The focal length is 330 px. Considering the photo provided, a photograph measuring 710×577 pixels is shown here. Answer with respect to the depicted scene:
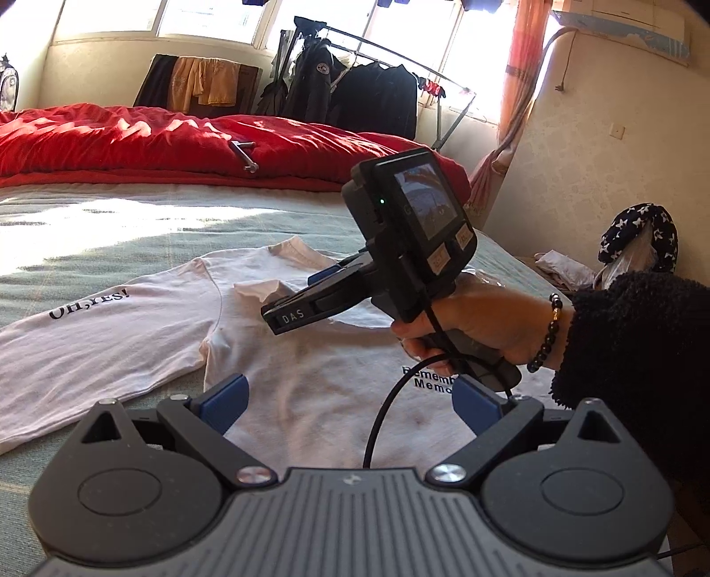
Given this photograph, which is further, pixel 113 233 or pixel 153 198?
pixel 153 198

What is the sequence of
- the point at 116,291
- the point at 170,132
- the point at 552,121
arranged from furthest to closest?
the point at 552,121, the point at 170,132, the point at 116,291

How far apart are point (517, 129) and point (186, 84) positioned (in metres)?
1.986

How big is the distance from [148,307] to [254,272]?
0.139 metres

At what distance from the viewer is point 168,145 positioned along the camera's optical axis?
23.12 inches

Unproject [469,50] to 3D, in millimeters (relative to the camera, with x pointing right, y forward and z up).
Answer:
(1041, 2156, 2186)

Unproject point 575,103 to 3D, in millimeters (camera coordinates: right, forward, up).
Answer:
(1331, 1358, 1164)

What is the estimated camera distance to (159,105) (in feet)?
4.101

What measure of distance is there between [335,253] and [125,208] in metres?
0.370

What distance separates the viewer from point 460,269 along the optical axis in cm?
21.2

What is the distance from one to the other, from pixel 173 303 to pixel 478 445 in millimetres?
301

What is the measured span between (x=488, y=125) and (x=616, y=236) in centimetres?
146.3

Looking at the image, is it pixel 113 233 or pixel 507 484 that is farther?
pixel 113 233

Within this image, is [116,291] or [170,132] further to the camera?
[170,132]

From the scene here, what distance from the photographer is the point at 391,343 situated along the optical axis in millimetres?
337

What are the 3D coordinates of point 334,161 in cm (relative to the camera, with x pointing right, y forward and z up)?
(-4.2, 79.0, 35.0)

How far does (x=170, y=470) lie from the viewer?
2.10 inches

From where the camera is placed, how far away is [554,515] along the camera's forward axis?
4.0 centimetres

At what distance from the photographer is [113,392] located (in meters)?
0.184

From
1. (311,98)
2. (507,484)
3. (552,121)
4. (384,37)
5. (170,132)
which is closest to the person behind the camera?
(507,484)

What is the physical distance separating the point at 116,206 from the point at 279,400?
46.8 centimetres

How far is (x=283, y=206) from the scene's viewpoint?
0.631 meters

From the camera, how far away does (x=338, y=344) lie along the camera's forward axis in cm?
31.0
